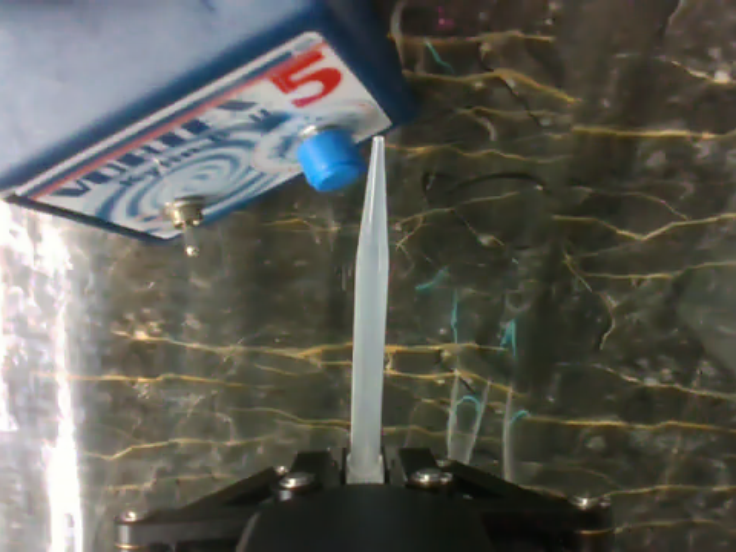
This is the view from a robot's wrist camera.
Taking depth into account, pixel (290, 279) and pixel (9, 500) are 22 cm apart.
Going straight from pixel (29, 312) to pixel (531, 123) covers 27 cm.
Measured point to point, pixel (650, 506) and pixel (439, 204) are 21 cm apart.
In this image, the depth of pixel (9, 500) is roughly 41 cm.
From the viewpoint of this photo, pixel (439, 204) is 34 cm away.
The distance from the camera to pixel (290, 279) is 35 cm.
